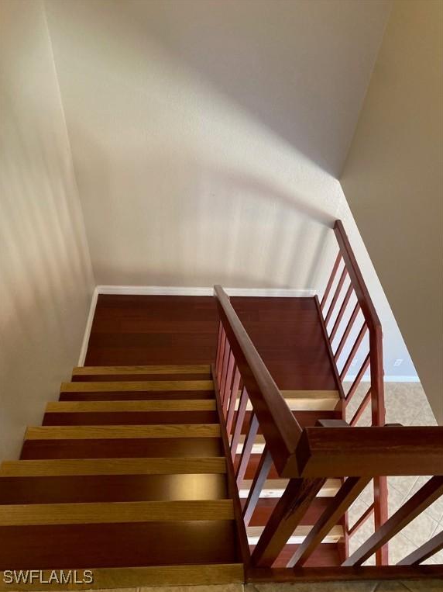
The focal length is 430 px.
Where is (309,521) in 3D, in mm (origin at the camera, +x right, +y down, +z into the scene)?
(571, 1465, 2768)

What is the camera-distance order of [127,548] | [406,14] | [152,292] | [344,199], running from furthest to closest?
[152,292] > [344,199] > [406,14] > [127,548]

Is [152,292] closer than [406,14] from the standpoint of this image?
No

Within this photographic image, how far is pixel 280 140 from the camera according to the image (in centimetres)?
268

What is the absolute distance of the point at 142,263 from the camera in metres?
3.45

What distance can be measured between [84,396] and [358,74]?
2.46 metres

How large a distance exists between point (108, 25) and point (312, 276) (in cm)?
236

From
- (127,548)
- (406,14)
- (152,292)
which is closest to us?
(127,548)

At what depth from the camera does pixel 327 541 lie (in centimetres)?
293

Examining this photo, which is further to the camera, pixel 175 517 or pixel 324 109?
pixel 324 109

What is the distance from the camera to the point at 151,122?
256 centimetres

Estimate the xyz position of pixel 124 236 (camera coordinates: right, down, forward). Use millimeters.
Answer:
(-735, -451, 3225)

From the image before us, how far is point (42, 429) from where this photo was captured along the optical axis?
205 cm

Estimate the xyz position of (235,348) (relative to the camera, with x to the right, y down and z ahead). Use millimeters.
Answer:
(50, 184, 1488)

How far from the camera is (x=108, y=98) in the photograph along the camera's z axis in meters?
2.44

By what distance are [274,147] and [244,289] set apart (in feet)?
4.44

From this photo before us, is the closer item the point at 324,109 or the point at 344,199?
the point at 324,109

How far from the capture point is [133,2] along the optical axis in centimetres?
208

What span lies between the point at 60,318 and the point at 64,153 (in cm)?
98

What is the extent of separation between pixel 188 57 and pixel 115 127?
24.2 inches

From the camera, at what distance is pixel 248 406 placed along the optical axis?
9.63ft

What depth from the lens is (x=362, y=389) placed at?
466 cm

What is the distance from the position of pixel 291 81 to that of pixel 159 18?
783mm
